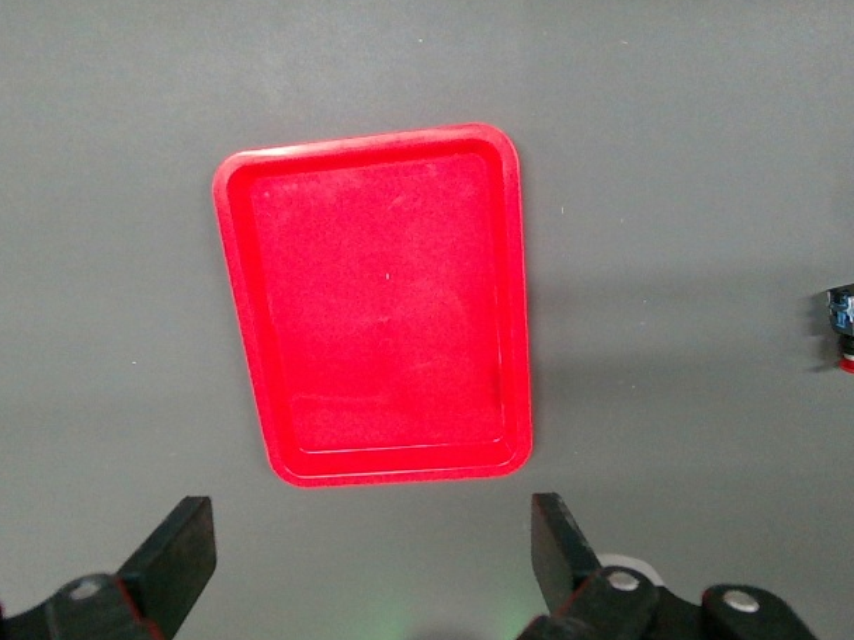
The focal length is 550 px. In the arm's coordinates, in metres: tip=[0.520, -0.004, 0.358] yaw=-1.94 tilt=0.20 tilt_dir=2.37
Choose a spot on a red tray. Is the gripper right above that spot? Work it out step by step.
Red tray: at (378, 305)
Spot straight below the gripper: (427, 288)
Error right in the image ≈ -0.046 m
Error up in the image ≈ -0.016 m
Image right, in the arm's axes = (cos(yaw), sin(yaw)) = (cos(-1.94), sin(-1.94)) = (-0.361, -0.933)
Image up, in the arm's axes = (-sin(yaw), cos(yaw)) = (0.933, -0.361)
Move = error right · image right + error up · image up = -0.046 · (-0.361, -0.933) + (-0.016) · (0.933, -0.361) = (0.002, 0.049) m
New position = tip + move = (0.520, -0.004) + (0.002, 0.049) = (0.522, 0.045) m
Distance to move = √(0.002² + 0.049²) = 0.049 m
Lined up (within 0.02 m)? 0.049 ≥ 0.02, so no
